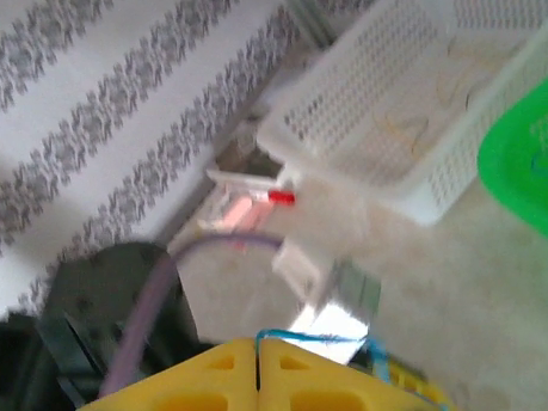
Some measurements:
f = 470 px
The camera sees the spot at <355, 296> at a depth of 219 millimetres.
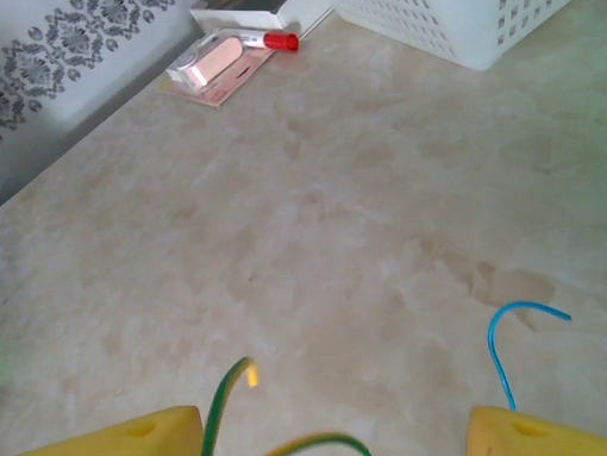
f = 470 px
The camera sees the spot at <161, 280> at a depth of 339 millimetres.
